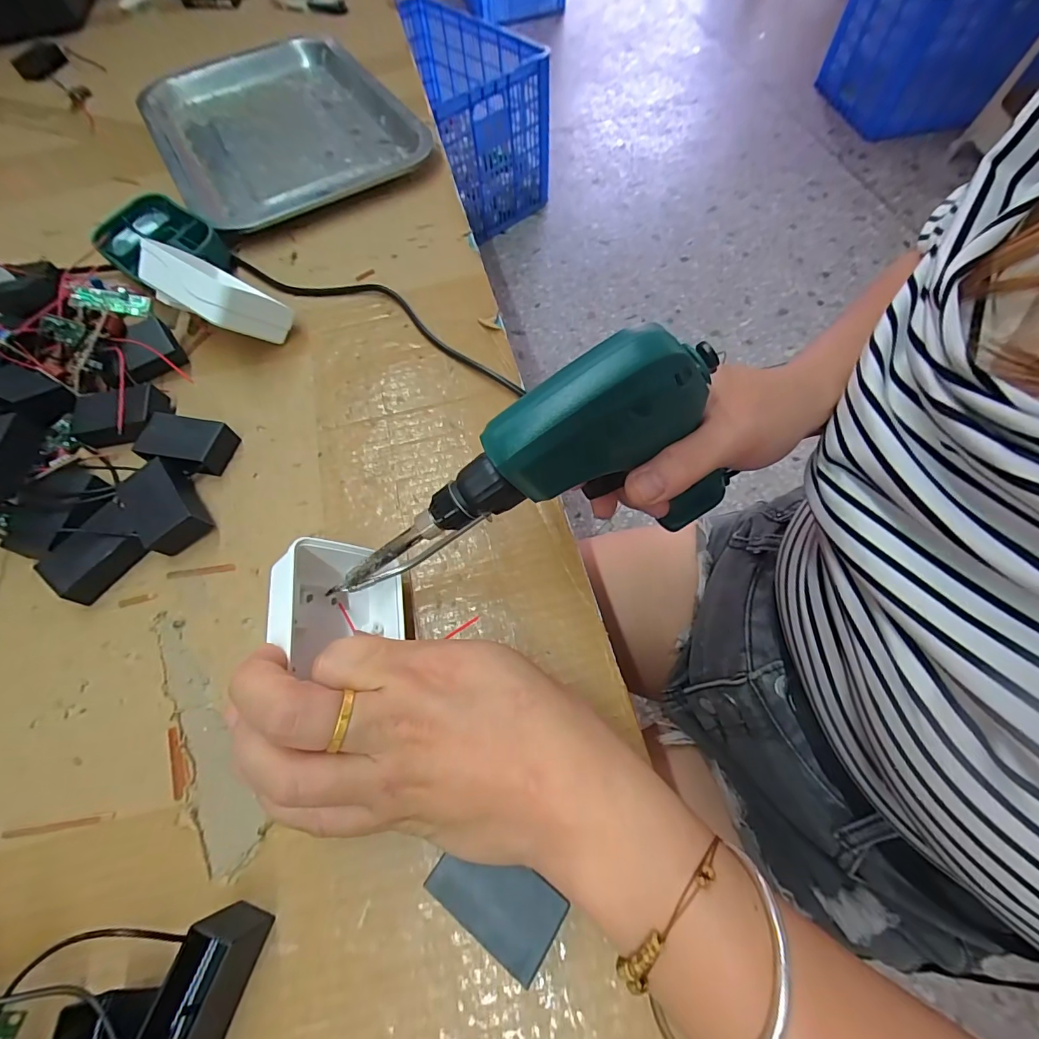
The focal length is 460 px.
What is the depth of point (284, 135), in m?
0.429
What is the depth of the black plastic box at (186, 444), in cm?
28.1
